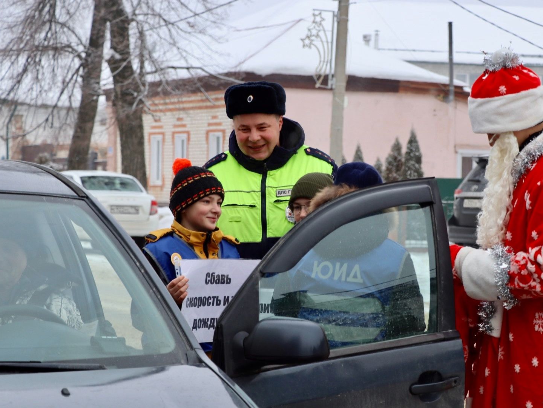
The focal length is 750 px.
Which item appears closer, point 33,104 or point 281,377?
point 281,377

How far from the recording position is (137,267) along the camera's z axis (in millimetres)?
2410

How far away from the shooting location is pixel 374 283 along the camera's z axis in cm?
245

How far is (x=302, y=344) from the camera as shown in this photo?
2.13 metres

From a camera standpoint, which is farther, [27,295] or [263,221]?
[263,221]

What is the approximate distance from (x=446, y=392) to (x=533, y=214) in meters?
0.67

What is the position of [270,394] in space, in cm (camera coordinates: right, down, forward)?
(0, 57, 227)

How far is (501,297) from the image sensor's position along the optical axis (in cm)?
259

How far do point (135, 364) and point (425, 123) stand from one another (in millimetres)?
30423

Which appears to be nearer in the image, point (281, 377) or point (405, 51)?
point (281, 377)

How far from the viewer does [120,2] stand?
20744mm

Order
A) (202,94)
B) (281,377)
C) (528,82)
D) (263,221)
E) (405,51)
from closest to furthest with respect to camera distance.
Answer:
(281,377) < (528,82) < (263,221) < (202,94) < (405,51)

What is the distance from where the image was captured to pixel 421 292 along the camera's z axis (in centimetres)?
254

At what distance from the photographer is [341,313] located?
2.40 metres

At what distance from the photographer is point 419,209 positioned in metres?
2.54

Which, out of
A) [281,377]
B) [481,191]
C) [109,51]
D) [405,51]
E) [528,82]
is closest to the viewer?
[281,377]

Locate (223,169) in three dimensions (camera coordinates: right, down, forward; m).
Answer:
(-0.24, -0.18, 3.78)

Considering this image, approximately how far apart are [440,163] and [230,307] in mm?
30696

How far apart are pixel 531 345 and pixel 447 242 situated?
1.53 ft

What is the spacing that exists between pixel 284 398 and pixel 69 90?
20.0 metres

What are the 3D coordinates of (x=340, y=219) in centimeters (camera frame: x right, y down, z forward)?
(22, 5, 236)

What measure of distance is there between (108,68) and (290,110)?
910 centimetres

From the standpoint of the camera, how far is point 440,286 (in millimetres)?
2557
